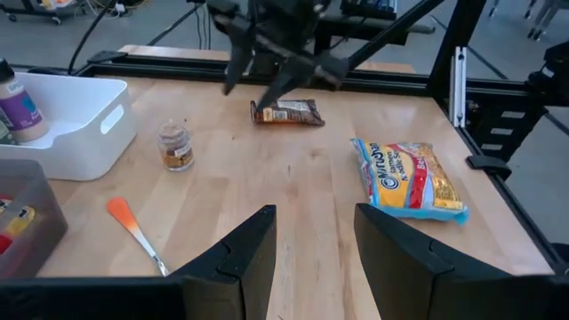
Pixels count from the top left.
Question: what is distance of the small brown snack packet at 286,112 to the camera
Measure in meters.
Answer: The camera is 0.487 m from the small brown snack packet at 286,112.

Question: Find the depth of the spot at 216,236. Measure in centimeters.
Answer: It's 31.7 cm away.

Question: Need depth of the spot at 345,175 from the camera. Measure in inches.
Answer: The depth is 15.8 in.

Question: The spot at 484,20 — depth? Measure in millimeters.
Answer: Estimated at 4050 mm.

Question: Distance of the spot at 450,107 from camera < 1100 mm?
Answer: Yes.

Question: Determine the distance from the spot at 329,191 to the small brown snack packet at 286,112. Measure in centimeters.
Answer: Approximately 17.4 cm.

